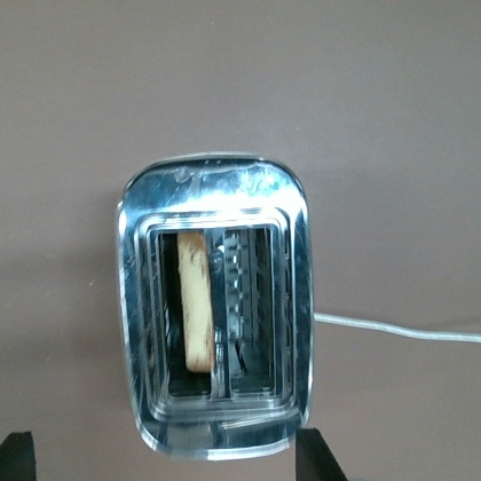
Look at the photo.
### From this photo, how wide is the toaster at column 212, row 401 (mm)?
Looks like 153 millimeters.

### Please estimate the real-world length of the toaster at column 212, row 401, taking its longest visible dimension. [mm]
Around 249 millimeters long.

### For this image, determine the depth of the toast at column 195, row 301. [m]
Approximately 0.349 meters.

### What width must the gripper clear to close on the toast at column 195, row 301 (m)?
Around 0.024 meters across.

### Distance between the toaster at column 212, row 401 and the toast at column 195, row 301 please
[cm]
Around 8.6 centimeters, point to point.

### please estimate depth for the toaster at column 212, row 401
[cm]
36.6 centimeters, roughly.

